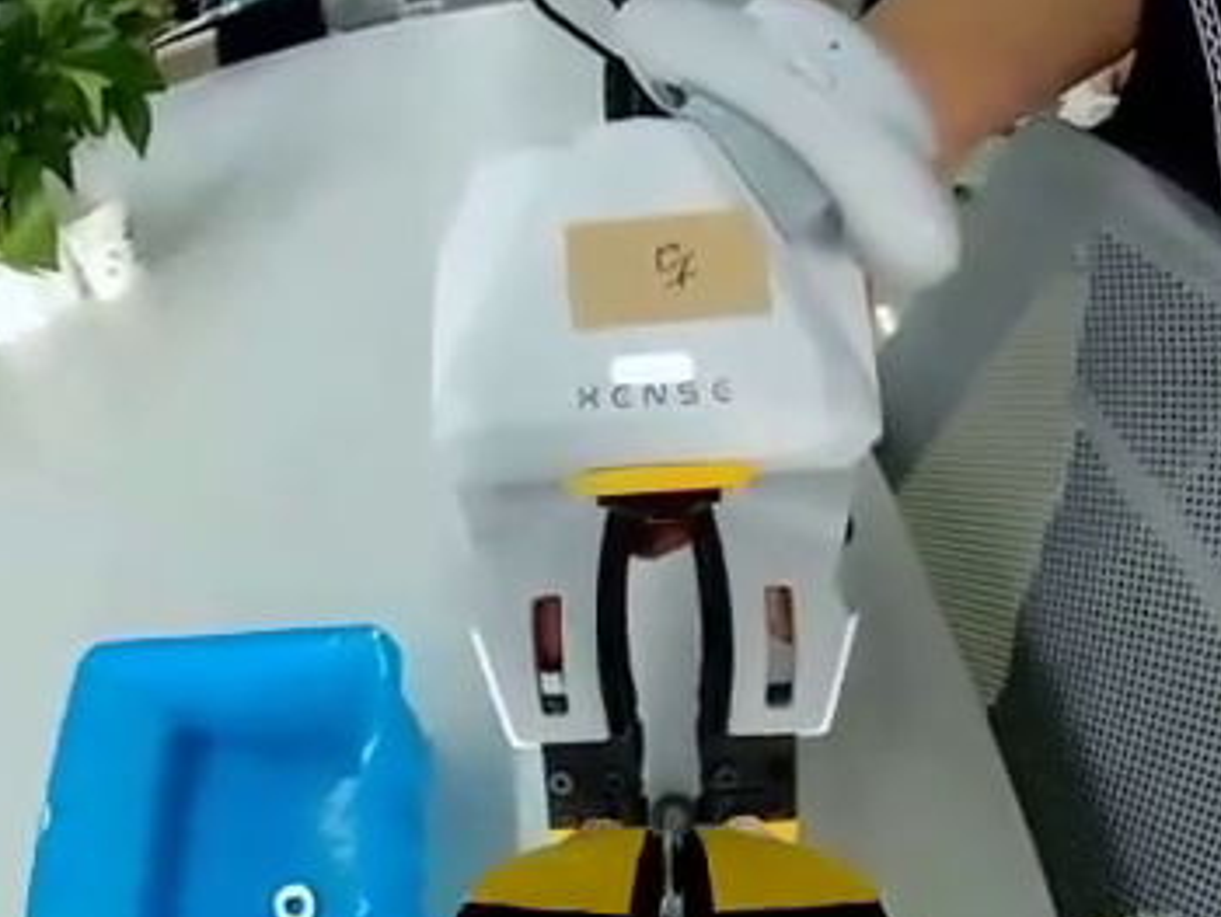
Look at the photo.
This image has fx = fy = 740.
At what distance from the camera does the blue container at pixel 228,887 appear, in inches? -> 7.2 inches
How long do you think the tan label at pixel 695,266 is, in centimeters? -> 2.4 centimeters
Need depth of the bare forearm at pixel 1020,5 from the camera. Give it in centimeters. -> 18.5 centimeters
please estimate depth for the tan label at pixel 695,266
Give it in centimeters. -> 8.8 centimeters
